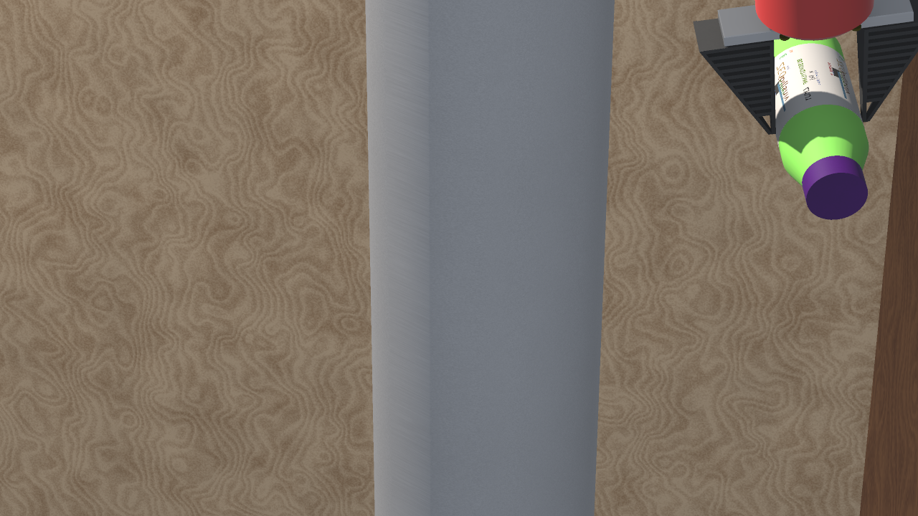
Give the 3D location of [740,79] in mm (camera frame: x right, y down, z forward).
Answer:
(138, -88, 1092)

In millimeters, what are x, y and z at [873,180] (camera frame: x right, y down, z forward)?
(231, -43, 1244)

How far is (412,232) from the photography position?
26.23 inches

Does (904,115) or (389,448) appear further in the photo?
(904,115)

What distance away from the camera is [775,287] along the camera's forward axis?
1293 millimetres

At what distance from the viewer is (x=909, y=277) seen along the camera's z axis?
329.5 centimetres

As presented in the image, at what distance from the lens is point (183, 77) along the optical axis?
1.297 metres

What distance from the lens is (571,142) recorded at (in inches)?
25.67

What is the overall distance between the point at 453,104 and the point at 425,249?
50 mm

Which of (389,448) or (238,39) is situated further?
(238,39)

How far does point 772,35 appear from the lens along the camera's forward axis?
1.069m

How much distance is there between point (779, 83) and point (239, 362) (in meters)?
0.431

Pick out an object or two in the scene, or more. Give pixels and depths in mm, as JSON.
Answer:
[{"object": "bottle", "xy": [820, 126], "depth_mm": 1090}]

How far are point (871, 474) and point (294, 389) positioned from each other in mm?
1632

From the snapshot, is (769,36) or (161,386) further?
(161,386)

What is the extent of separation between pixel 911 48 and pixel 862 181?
7.0cm

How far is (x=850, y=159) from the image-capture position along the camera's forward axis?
42.56 inches

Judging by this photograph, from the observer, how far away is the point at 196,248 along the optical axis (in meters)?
1.358
